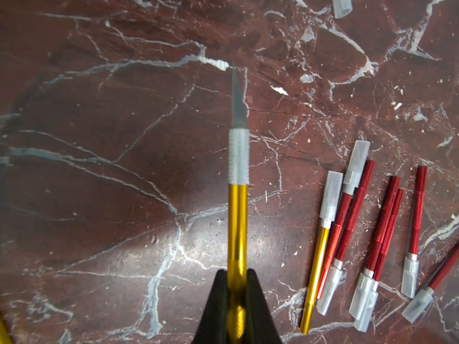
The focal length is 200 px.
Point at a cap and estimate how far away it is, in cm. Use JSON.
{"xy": [419, 303], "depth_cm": 24.4}
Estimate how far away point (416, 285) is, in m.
0.253
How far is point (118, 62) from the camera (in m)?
0.119
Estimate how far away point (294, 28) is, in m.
0.158
